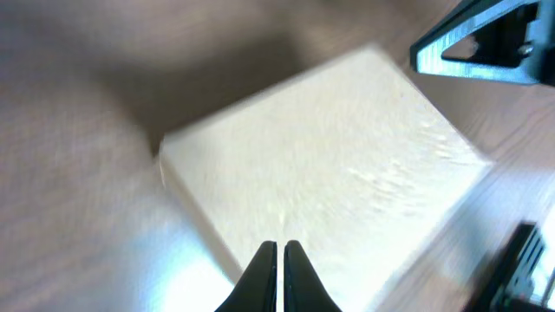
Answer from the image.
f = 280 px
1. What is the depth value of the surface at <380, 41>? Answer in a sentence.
Along the camera's viewing axis, the surface at <380, 41> is 40.0 centimetres out.
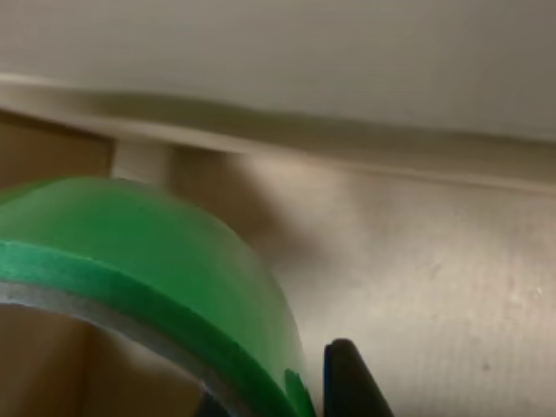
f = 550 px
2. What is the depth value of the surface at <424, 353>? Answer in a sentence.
Along the camera's viewing axis, the surface at <424, 353> is 18.1 centimetres out.
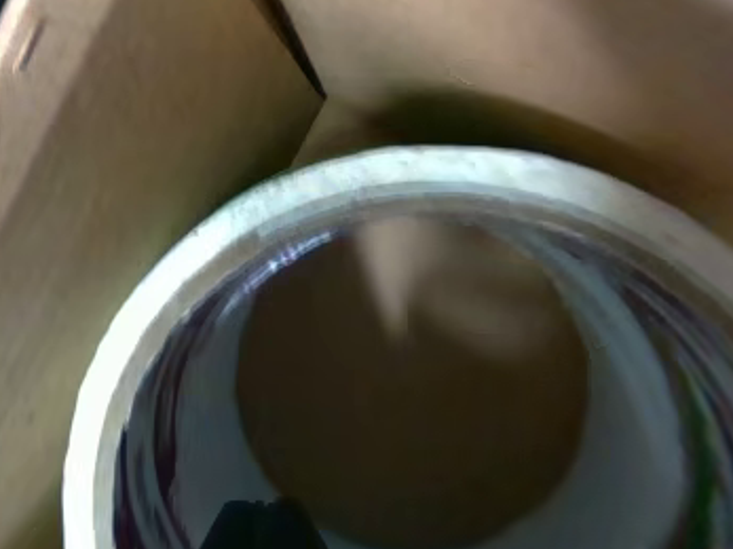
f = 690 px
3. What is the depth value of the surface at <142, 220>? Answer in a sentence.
Along the camera's viewing axis, the surface at <142, 220> is 8.9 centimetres out.
